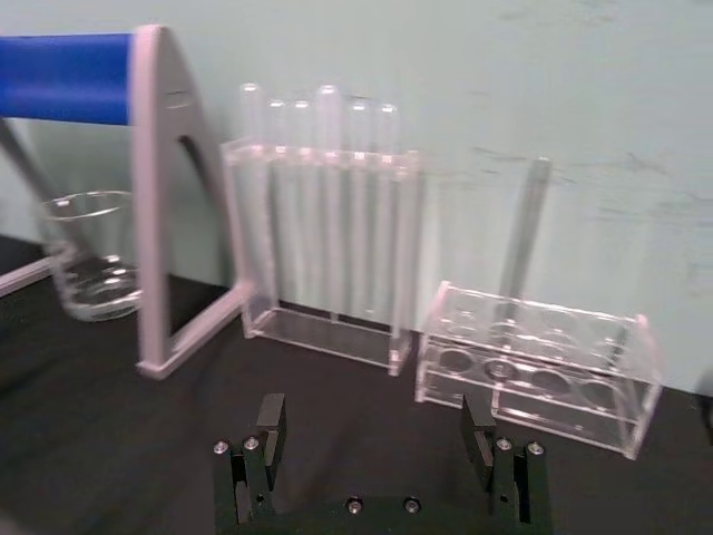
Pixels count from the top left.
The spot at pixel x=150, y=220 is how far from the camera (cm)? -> Depth: 33.8 cm.
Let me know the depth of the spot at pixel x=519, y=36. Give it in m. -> Close to 0.299 m.
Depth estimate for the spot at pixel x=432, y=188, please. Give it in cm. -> Roughly 37.0 cm from the viewpoint.
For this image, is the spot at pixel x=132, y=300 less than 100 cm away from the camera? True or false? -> True
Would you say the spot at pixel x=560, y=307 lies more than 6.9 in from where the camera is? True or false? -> True
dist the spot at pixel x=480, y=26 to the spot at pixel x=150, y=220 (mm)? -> I get 281 mm.
